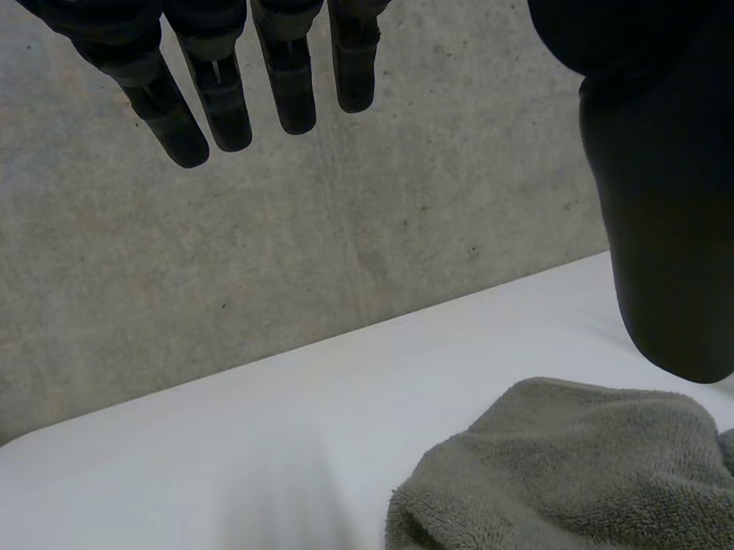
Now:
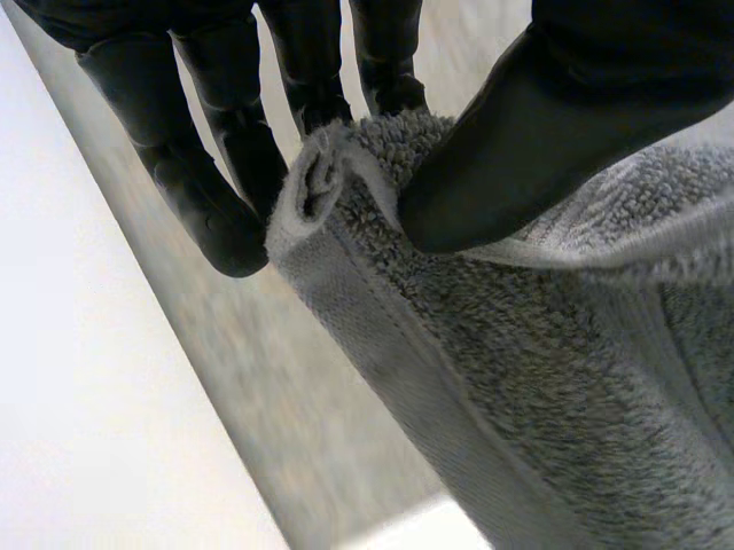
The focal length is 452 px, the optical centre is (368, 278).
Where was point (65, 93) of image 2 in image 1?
out of view
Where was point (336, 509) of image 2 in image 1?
[45, 386]
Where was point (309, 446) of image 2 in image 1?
[19, 316]
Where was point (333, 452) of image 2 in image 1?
[49, 326]
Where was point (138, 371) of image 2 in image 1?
out of view
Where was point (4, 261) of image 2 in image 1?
out of view
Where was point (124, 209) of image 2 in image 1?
out of view
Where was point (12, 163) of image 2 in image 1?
out of view
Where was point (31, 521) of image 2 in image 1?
out of view
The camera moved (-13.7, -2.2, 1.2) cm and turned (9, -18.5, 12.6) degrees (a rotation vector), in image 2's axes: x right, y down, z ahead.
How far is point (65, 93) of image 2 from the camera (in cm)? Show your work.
Same point in image 1: out of view, so can't triangulate
Estimated depth ≈ 66.5 cm
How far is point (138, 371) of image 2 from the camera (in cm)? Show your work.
Same point in image 1: out of view, so can't triangulate
Estimated depth ≈ 62.6 cm
